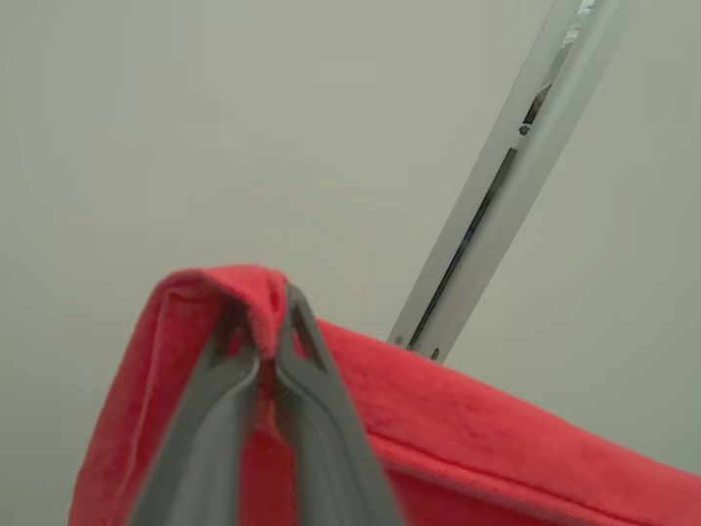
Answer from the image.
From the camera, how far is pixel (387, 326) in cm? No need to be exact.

57 cm.

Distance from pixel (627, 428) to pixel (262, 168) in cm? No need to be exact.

62 cm.

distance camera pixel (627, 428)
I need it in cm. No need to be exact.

73 cm.

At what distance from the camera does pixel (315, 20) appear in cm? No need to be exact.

45 cm.

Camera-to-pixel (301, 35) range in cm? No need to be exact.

45 cm.

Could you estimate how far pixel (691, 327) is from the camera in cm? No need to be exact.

69 cm.

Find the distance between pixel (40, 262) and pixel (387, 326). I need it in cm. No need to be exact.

39 cm.

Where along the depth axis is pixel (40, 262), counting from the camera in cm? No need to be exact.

43 cm.

